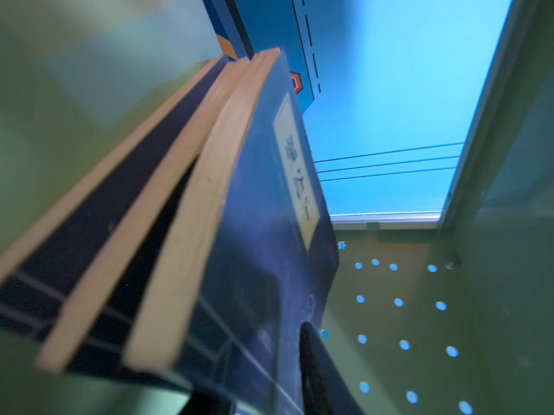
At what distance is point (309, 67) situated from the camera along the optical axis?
327 millimetres

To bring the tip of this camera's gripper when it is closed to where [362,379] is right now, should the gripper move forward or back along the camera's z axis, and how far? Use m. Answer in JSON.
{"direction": "forward", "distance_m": 0.083}

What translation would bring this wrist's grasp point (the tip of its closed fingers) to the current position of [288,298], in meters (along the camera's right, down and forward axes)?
(0.009, -0.014, 0.002)

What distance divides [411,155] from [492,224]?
35.2 centimetres

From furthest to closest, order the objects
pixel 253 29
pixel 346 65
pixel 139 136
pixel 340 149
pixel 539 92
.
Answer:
pixel 340 149 > pixel 346 65 > pixel 253 29 > pixel 539 92 > pixel 139 136

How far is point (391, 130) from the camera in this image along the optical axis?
41.5cm

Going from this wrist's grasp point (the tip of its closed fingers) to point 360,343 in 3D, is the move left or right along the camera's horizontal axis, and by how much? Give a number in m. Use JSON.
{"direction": "right", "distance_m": 0.071}

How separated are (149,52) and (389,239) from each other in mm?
235

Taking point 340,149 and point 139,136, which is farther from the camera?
point 340,149

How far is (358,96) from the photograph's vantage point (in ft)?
1.183

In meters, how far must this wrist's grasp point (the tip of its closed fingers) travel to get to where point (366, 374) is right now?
0.129

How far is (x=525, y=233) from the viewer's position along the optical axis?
12.7 cm

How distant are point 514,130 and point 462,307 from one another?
129 millimetres

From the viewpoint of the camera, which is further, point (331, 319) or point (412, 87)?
point (412, 87)

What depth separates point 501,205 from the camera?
14.4cm

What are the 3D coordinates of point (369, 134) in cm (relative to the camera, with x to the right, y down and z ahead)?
(16.7, -12.5, 42.6)

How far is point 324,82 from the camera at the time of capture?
1.133ft

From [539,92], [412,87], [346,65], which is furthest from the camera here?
[412,87]

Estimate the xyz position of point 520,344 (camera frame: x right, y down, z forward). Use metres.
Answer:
(0.136, 0.072, 0.136)

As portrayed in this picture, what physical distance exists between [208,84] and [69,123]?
0.059 m

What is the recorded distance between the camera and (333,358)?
7.48 inches

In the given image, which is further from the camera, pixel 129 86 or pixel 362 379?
pixel 362 379

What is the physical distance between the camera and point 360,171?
523 millimetres

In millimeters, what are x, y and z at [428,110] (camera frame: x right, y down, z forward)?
(239, -144, 374)

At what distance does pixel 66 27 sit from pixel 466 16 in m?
0.369

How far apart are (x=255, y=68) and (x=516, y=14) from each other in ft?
0.395

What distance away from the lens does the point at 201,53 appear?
0.385 feet
